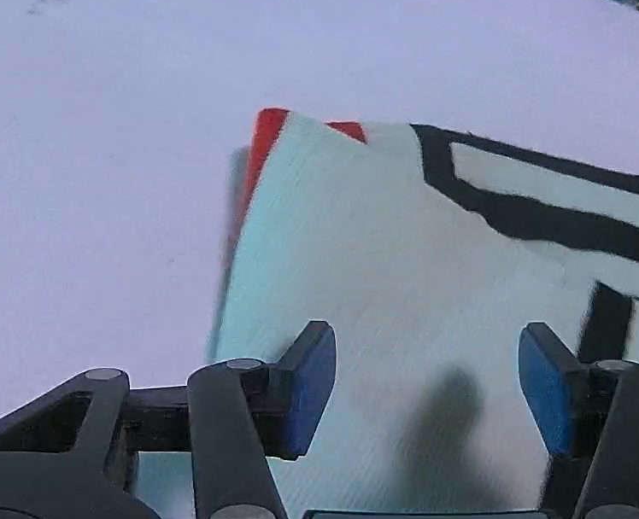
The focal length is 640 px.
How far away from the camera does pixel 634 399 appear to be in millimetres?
87

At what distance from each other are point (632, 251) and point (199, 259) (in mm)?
166

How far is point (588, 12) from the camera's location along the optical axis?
0.37m

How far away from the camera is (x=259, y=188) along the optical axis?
0.21 meters

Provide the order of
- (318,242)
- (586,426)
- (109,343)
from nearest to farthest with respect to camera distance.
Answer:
(586,426) < (109,343) < (318,242)

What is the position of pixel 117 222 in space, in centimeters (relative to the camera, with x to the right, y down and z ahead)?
(-6.5, -1.0, 19.8)

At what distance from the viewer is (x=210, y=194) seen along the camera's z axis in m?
0.21

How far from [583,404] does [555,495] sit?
8.4 centimetres

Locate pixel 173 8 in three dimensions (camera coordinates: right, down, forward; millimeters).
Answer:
(-71, -114, 279)

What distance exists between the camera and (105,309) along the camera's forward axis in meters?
0.18

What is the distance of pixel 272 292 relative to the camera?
19.1 cm

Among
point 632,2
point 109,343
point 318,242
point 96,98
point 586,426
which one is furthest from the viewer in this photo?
point 632,2

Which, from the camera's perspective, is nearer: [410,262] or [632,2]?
[410,262]

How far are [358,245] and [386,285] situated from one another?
17 millimetres

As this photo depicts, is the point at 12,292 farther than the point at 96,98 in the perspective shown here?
No

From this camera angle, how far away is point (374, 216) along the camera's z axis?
21.5 centimetres

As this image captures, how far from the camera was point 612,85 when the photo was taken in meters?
0.32

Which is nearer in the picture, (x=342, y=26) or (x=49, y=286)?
(x=49, y=286)

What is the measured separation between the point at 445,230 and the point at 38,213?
13.8cm

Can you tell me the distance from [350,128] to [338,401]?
0.11 meters

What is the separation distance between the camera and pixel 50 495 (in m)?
0.07

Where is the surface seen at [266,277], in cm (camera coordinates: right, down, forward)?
(-1.6, 0.6, 19.4)

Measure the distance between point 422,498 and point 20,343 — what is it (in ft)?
0.38
